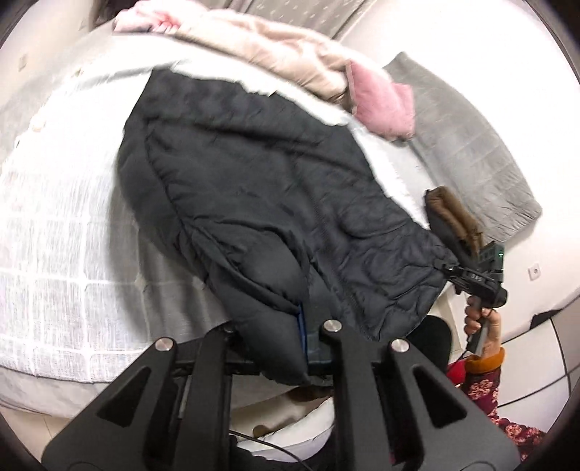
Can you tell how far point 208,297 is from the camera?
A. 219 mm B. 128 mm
A
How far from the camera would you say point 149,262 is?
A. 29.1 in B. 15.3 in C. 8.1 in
C
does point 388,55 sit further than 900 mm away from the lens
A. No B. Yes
B
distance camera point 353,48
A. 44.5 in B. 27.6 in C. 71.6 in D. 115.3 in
C
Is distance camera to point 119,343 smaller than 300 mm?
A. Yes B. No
A
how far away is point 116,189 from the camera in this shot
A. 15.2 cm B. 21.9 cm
B
